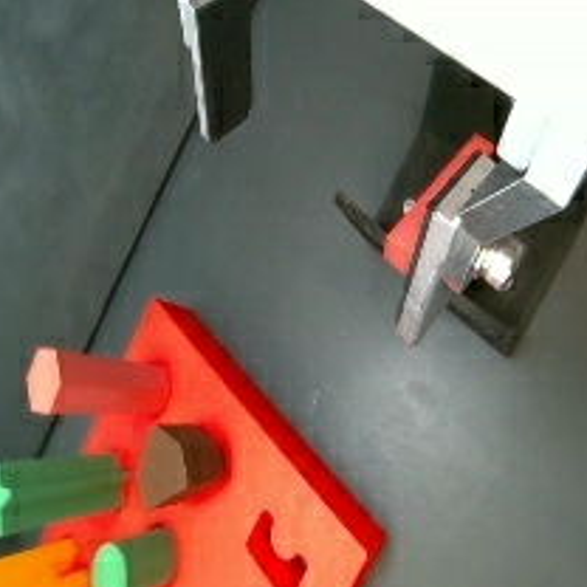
camera range to point 23,579 - 33 centimeters.
point 348,182 depth - 37 centimeters.
point 334,382 depth from viewpoint - 35 centimeters.
camera-to-point 207,249 distance - 42 centimeters.
camera depth of point 122,201 - 44 centimeters.
point 94,292–point 122,179 distance - 9 centimeters.
point 94,292 camera distance - 46 centimeters.
depth to point 122,179 - 44 centimeters.
